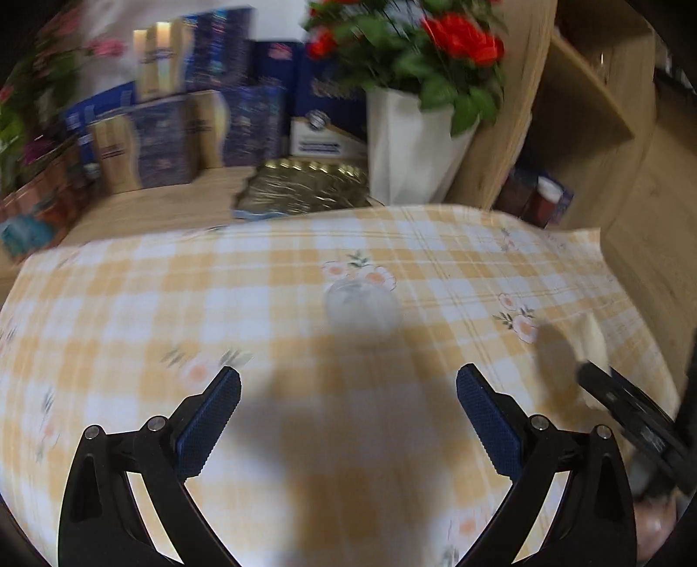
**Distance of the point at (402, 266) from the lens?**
That's 11 inches.

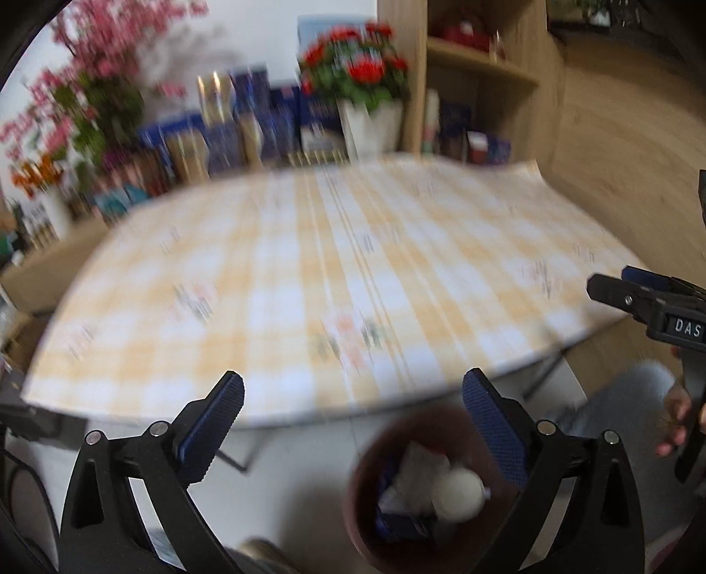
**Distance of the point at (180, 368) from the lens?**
That's 8 inches.

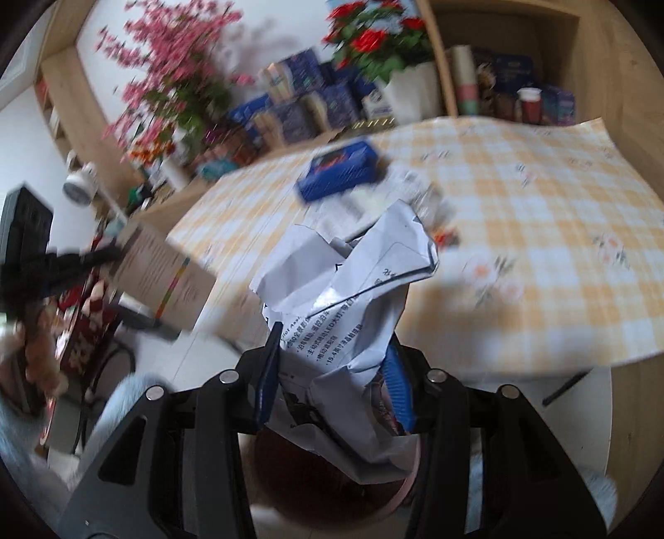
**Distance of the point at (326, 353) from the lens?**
That's 4 inches.

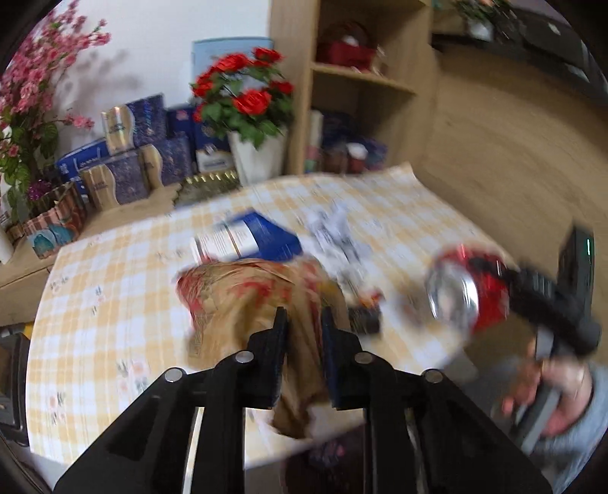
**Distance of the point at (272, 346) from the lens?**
That's 3 inches.

